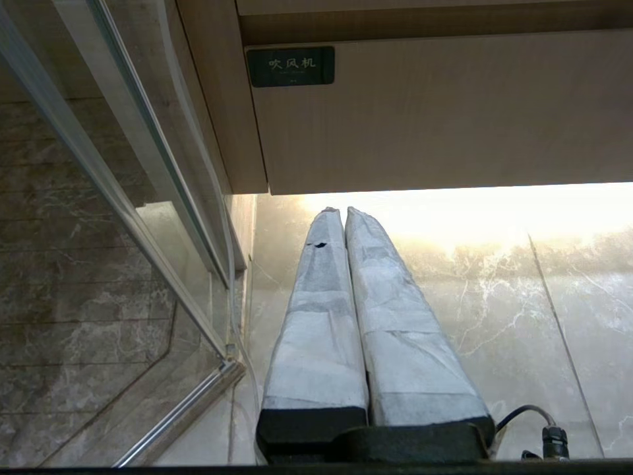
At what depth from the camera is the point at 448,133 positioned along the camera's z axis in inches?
21.87

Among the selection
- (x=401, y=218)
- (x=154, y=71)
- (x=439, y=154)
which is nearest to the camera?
(x=154, y=71)

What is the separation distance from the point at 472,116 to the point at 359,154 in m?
0.148

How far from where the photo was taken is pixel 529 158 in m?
0.604

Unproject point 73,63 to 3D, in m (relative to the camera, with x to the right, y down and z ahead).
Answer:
(-0.163, -0.117, 0.281)

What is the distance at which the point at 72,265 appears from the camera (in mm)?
739

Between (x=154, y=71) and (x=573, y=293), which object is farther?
(x=573, y=293)

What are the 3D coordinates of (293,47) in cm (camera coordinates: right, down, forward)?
(-2.4, -19.9, 44.2)

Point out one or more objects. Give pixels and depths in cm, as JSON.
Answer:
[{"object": "label", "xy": [292, 66], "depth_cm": 46.1}]

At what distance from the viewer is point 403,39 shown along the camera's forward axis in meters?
0.443

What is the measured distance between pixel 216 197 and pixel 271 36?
8.72 inches

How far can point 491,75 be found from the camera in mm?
484

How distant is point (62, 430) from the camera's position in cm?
60.4

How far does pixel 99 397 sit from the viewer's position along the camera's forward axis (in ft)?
2.054

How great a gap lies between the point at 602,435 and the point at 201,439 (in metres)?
0.578

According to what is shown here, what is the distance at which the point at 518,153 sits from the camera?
595 mm

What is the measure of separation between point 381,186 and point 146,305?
434 millimetres

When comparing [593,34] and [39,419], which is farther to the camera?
[39,419]
